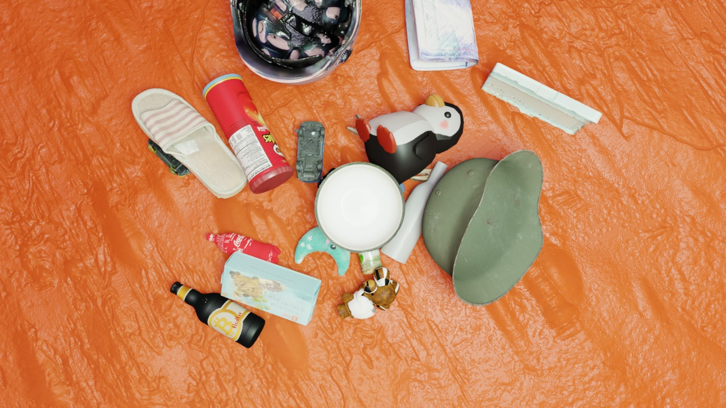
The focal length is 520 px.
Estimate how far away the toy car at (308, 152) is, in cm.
98.7
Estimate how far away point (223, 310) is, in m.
0.92
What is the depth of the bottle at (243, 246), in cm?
97.3
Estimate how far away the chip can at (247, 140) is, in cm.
97.5
